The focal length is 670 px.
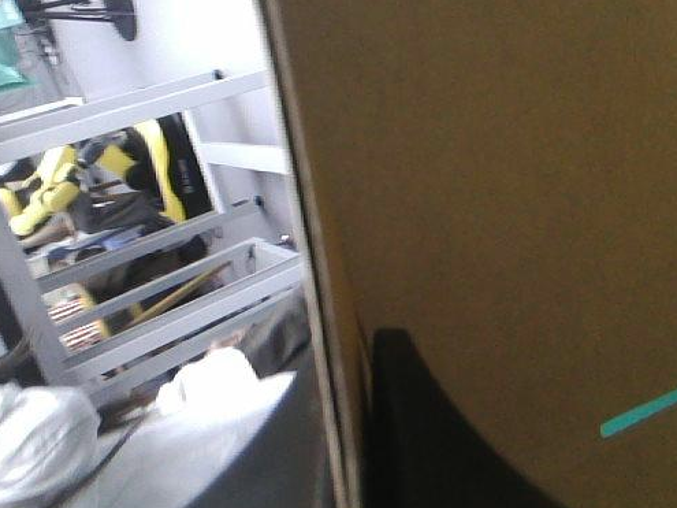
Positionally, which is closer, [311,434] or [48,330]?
[311,434]

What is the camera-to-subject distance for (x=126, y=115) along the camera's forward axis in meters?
1.725

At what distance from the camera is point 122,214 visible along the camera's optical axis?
3421 mm

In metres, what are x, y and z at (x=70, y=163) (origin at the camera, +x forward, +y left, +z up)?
(3.279, 1.285, 0.437)

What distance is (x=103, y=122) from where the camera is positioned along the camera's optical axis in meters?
1.700

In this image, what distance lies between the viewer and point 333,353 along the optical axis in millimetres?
106

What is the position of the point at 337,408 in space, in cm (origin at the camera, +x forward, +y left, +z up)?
(9.1, 0.0, -2.0)

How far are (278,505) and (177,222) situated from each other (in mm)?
3207

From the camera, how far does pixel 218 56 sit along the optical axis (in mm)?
2491

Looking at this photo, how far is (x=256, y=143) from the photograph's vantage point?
8.312 ft

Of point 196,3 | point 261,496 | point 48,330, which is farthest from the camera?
point 196,3

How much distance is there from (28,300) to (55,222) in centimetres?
193.6

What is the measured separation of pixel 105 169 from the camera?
135.95 inches

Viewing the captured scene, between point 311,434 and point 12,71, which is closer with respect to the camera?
point 311,434

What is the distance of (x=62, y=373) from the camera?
5.662 feet

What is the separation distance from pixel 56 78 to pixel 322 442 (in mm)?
4946

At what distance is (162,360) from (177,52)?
1.455 meters

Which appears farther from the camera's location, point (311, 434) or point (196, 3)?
point (196, 3)

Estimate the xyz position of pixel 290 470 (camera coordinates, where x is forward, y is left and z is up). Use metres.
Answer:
(0.077, 0.005, -0.024)

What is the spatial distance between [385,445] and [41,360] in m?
1.738

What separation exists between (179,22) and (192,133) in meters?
0.452

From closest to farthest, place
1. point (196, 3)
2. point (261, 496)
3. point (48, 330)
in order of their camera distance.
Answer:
point (261, 496) < point (48, 330) < point (196, 3)

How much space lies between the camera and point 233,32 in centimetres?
231.6
